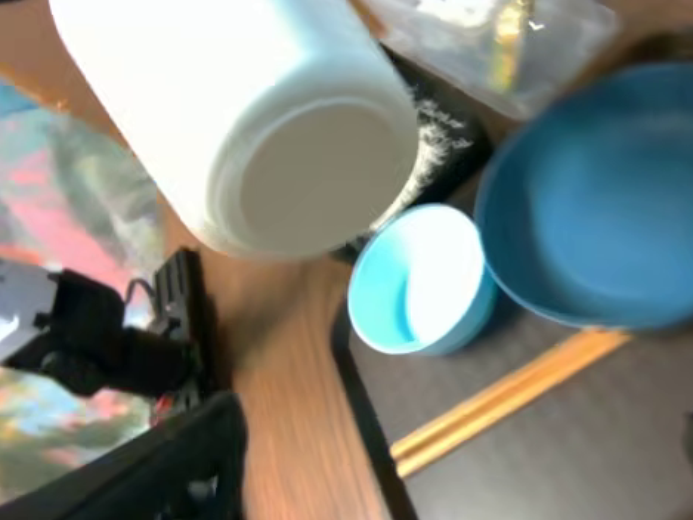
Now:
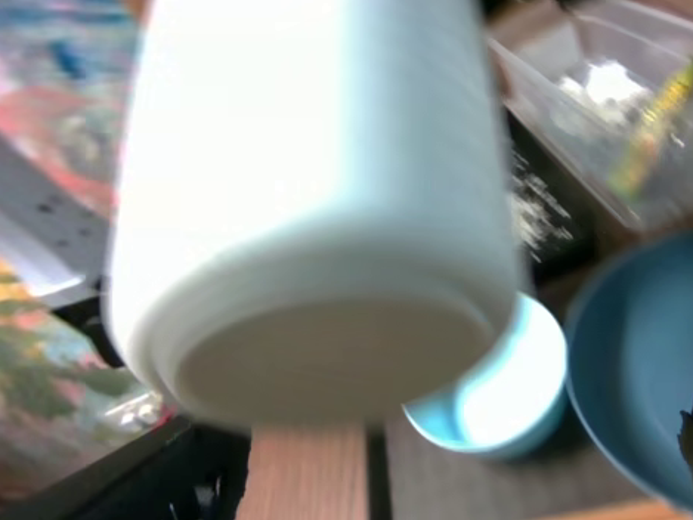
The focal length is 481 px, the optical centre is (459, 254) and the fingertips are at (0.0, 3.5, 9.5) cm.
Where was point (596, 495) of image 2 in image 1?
[538, 347]
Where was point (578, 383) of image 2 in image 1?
[497, 260]
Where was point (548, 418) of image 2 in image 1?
[483, 299]
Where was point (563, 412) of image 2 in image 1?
[493, 293]
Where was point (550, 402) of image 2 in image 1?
[478, 285]
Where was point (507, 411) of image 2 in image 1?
[445, 303]
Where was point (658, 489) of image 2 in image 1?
[586, 320]
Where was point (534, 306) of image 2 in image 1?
[443, 210]
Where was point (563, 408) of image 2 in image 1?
[492, 289]
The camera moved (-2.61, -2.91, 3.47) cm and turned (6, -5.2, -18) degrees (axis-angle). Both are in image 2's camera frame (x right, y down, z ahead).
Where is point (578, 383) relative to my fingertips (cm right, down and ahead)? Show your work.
Match in image 1: (497, 260)
Lens distortion: small
Corrected for the turn = (497, 260) rotated by (-6, 5.2, 18) degrees = (529, 329)
Shift in y = 329 - 383 = -54 px
Pixels from centre = 329 - 254 = 75 px
Depth = (focal length × move down - pixels from centre × move ahead) / shift = (481 × (-2.91) - 75 × 3.47) / (-54) = (-1399.71 - 260.25) / (-54) = -1659.96 / (-54) = 30.7 cm
Right of the camera = (x - centre x) × depth / focal length = (578 - 459) × 30.7 / 481 = 7.6 cm
Down from the camera = (y - centre y) × depth / focal length = (383 - 254) × 30.7 / 481 = 8.2 cm
Offset = (right, down, depth) - fingertips = (7.6, 8.2, 30.7) - (0.0, 3.5, 9.5) = (7.6, 4.7, 21.2) cm
Would the fingertips close on that exact spot? no
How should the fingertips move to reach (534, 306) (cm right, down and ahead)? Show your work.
Match in image 1: (443, 210)
Lens distortion: small
Corrected for the turn = (443, 210) rotated by (-6, 5.2, 18) degrees = (493, 264)
Shift in y = 264 - 306 = -42 px
Pixels from centre = 264 - 254 = 10 px
Depth = (focal length × move down - pixels from centre × move ahead) / shift = (481 × (-2.91) - 10 × 3.47) / (-42) = (-1399.71 - 34.7) / (-42) = -1434.41 / (-42) = 34.2 cm
Right of the camera = (x - centre x) × depth / focal length = (534 - 459) × 34.2 / 481 = 5.3 cm
Down from the camera = (y - centre y) × depth / focal length = (306 - 254) × 34.2 / 481 = 3.7 cm
Offset = (right, down, depth) - fingertips = (5.3, 3.7, 34.2) - (0.0, 3.5, 9.5) = (5.3, 0.2, 24.7) cm
Would the fingertips close on that exact spot? no
